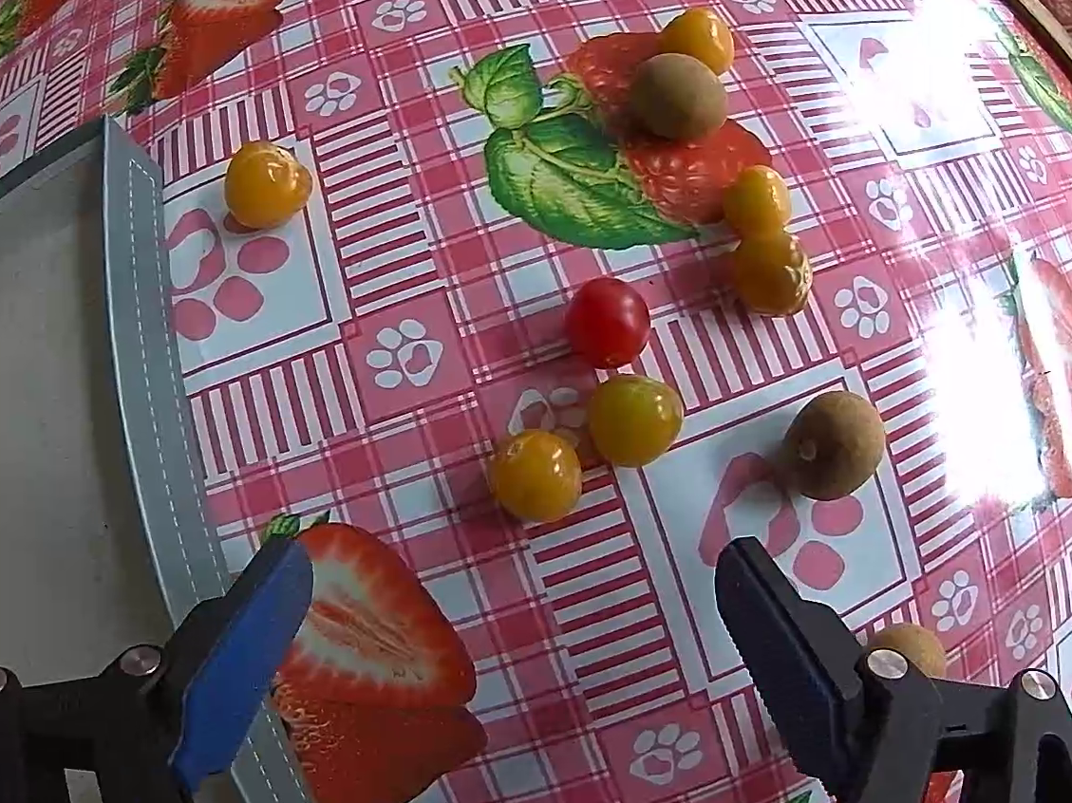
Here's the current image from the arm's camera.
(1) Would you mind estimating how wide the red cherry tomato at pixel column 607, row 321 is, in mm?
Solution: About 20 mm across.
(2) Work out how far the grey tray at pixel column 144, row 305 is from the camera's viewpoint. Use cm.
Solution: About 13.6 cm from the camera.
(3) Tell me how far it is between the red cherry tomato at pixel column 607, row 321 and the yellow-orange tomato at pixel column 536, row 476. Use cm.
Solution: Looks like 3.8 cm.
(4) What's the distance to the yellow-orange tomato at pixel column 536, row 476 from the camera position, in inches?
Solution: Estimated at 5.0 in.
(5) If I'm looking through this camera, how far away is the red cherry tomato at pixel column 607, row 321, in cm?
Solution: About 13.2 cm.
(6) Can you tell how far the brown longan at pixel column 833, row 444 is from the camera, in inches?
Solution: Looks like 4.7 in.
